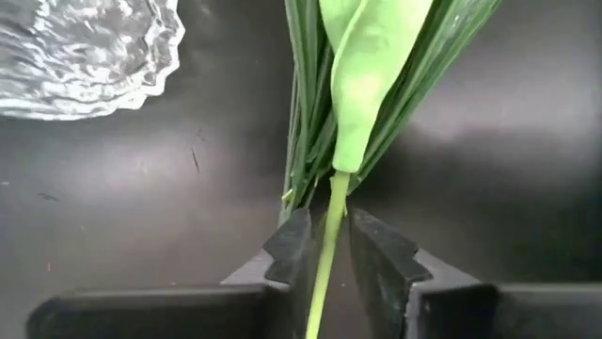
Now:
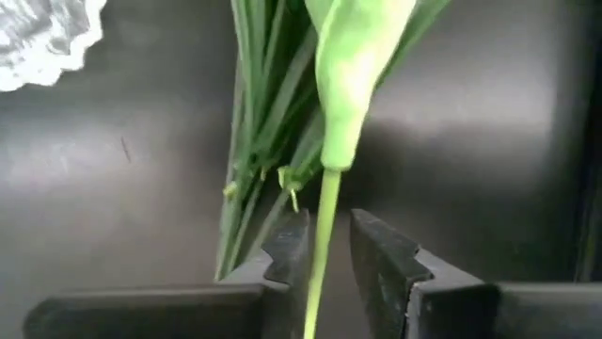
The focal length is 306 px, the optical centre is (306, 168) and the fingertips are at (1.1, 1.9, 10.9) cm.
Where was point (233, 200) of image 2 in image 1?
[289, 205]
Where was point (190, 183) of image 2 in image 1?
[251, 189]
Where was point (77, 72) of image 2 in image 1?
[159, 96]
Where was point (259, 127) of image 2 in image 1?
[314, 137]
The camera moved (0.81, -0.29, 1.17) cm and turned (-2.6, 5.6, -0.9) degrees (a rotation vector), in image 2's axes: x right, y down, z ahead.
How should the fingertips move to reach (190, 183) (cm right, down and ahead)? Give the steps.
In image 1: (251, 189)
Lens distortion: small
Without the rotation = (251, 189) rotated by (2.6, -5.6, 0.9) degrees = (219, 174)
Disparity in x = 219 - 190 = 29 px
Pixels from centre = 219 - 306 = -87 px
Depth = (focal length * move right - pixels from centre * move ahead) / disparity = (306 * 0.81 - (-87) * 1.17) / 29 = (247.86 - (-101.79)) / 29 = 349.65 / 29 = 12.1 cm
Right of the camera = (x - centre x) * depth / focal length = (190 - 306) * 12.1 / 306 = -4.6 cm
Down from the camera = (y - centre y) * depth / focal length = (183 - 168) * 12.1 / 306 = 0.6 cm
From the fingertips = (right, down, depth) - fingertips = (-4.6, 0.6, 12.1) - (1.1, 1.9, 10.9) = (-5.7, -1.3, 1.2) cm
Between the fingers? no
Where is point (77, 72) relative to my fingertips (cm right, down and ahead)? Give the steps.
In image 1: (159, 96)
Lens distortion: small
Without the rotation = (159, 96) rotated by (2.6, -5.6, 0.9) degrees = (119, 74)
Disparity in x = 119 - 77 = 42 px
Pixels from centre = 119 - 306 = -187 px
Depth = (focal length * move right - pixels from centre * move ahead) / disparity = (306 * 0.81 - (-187) * 1.17) / 42 = (247.86 - (-218.79)) / 42 = 466.65 / 42 = 11.1 cm
Right of the camera: about -8.5 cm
Down from the camera: about -3.5 cm
From the fingertips = (right, down, depth) - fingertips = (-8.5, -3.5, 11.1) - (1.1, 1.9, 10.9) = (-9.6, -5.4, 0.2) cm
Between the fingers? no
